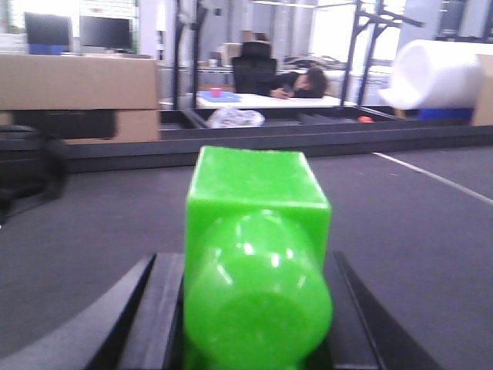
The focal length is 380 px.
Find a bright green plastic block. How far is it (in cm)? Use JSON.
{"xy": [257, 223], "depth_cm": 9.0}
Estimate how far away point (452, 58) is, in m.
1.742
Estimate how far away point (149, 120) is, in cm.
103.3
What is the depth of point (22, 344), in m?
0.462
